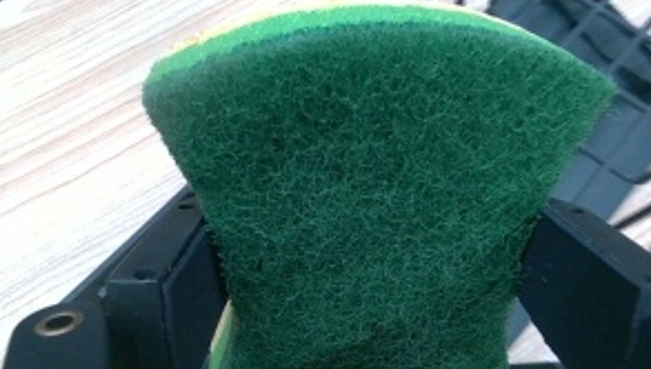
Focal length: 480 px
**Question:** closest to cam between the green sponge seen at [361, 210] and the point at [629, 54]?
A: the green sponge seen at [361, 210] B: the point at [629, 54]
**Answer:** A

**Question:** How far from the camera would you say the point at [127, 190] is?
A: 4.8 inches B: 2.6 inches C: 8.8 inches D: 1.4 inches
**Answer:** C

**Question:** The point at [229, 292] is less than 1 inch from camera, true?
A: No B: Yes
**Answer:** A

